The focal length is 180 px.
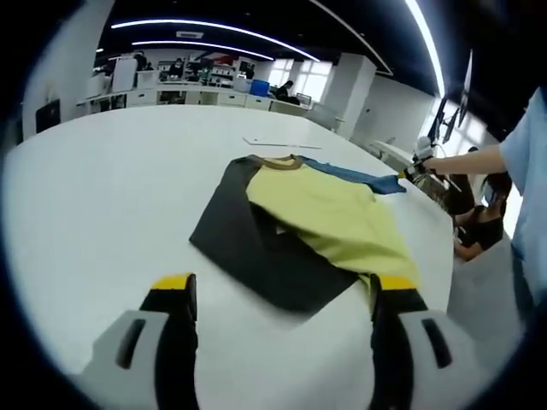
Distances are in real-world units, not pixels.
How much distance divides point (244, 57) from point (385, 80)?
17.059ft

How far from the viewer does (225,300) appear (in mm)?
137

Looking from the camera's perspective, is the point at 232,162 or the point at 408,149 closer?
the point at 232,162

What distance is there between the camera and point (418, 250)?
0.908 feet

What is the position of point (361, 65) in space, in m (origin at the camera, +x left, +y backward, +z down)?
(-1.849, -2.941, -3.136)

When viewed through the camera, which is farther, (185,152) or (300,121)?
(300,121)

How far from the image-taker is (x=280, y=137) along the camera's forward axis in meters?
0.58

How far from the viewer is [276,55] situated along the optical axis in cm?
518.4

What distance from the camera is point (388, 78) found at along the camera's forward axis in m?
3.40

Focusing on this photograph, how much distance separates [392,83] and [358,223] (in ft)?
17.44

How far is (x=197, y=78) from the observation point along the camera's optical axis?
4.45m

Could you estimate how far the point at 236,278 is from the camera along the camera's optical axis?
0.16m

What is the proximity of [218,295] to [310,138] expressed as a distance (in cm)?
68.1

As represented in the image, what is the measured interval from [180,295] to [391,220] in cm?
38.6

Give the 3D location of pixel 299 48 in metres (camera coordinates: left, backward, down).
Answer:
(-0.540, -3.896, -4.578)

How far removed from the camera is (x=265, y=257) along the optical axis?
0.18 m

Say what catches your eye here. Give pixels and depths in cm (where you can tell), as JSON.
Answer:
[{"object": "black sleeve", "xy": [256, 252], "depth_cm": 18.6}, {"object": "blue sleeve", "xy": [347, 174], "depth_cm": 46.2}, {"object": "white table", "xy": [93, 196]}]

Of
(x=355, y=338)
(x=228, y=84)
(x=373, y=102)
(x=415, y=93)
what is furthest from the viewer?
(x=228, y=84)
